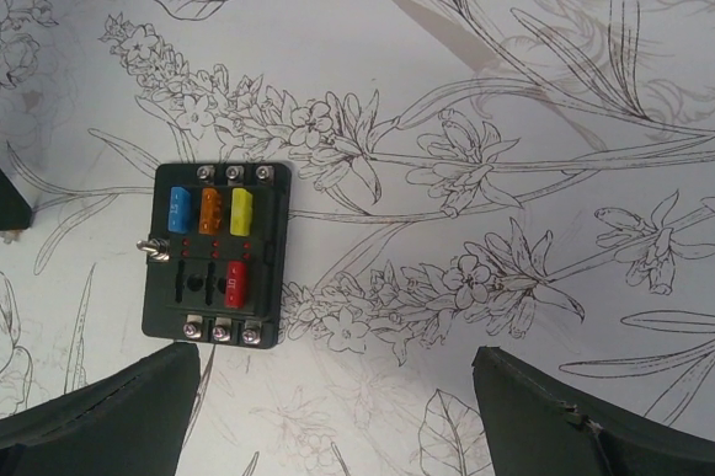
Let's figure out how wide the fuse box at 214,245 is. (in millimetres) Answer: 70 millimetres.
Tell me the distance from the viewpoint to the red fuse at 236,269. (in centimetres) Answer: 19.9 centimetres.
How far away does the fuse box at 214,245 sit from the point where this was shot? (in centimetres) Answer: 21.3 centimetres.
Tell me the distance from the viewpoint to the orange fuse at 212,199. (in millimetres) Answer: 204 millimetres.
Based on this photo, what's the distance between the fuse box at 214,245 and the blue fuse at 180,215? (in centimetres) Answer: 1.9 centimetres.
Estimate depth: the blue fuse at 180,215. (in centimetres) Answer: 20.8 centimetres.
